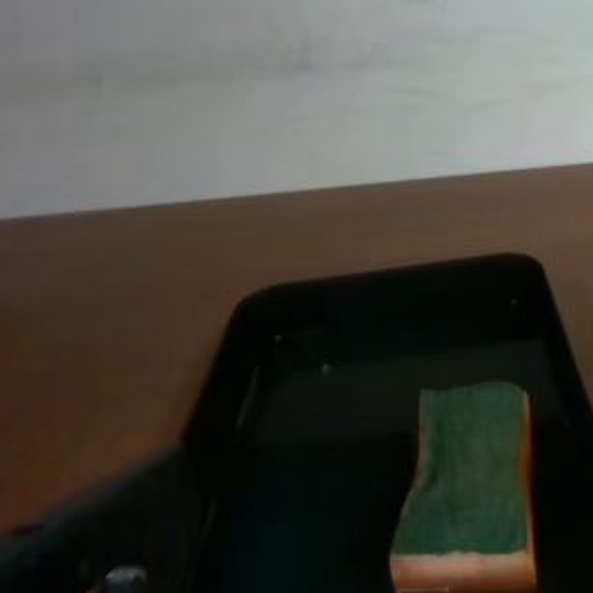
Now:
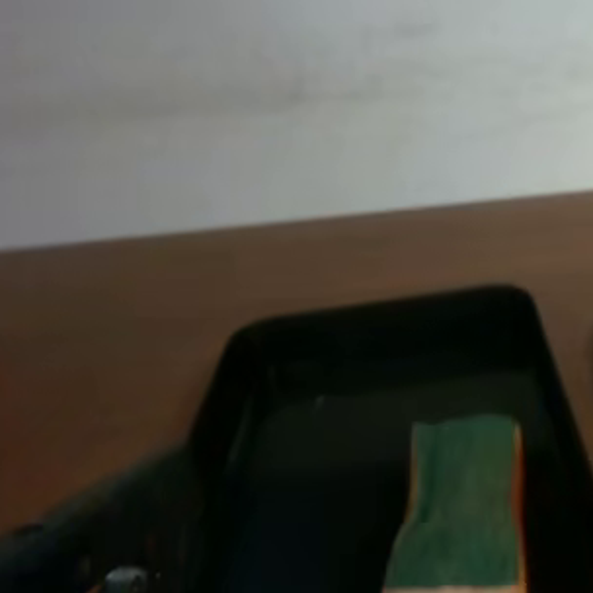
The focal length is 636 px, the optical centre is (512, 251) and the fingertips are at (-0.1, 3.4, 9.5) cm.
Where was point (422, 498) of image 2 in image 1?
[430, 464]
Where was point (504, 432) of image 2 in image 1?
[512, 399]
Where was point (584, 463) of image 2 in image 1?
out of view
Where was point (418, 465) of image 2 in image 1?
[426, 431]
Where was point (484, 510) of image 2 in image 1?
[492, 477]
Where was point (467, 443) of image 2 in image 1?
[475, 411]
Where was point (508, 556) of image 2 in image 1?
[516, 523]
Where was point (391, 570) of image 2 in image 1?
[398, 536]
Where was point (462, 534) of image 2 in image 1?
[470, 501]
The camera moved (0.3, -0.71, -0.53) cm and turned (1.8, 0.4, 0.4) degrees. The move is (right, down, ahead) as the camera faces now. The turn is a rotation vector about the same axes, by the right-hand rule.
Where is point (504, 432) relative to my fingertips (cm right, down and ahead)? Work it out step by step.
Match in image 1: (512, 399)
Lens distortion: small
Corrected for the turn = (512, 399) rotated by (-1.8, -0.4, -0.4) degrees = (509, 420)
Parallax in y = 420 - 432 = -12 px
Pixels from centre = 420 - 251 = 169 px
Depth = (focal length · move down - pixels from centre · move ahead) / parallax = (636 · (-0.71) - 169 · (-0.53)) / (-12) = (-451.56 - (-89.57)) / (-12) = -361.99 / (-12) = 30.2 cm
Right of the camera = (x - centre x) · depth / focal length = (504 - 512) · 30.2 / 636 = -0.4 cm
Down from the camera = (y - centre y) · depth / focal length = (432 - 251) · 30.2 / 636 = 8.6 cm
From the fingertips = (right, down, depth) - fingertips = (-0.4, 8.6, 30.2) - (-0.1, 3.4, 9.5) = (-0.3, 5.2, 20.7) cm
If I closed now, would that point be between the fingertips? no
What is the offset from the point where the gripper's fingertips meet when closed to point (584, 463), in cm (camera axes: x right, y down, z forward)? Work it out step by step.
Match in image 1: out of view, so can't triangulate
Depth ≈ 29.4 cm
Right of the camera = (x - centre x) · depth / focal length = (584 - 512) · 29.4 / 636 = 3.3 cm
Down from the camera = (y - centre y) · depth / focal length = (463 - 251) · 29.4 / 636 = 9.8 cm
From the fingertips = (right, down, depth) - fingertips = (3.3, 9.8, 29.4) - (-0.1, 3.4, 9.5) = (3.4, 6.4, 19.9) cm
If I closed now, would that point be between the fingertips? no
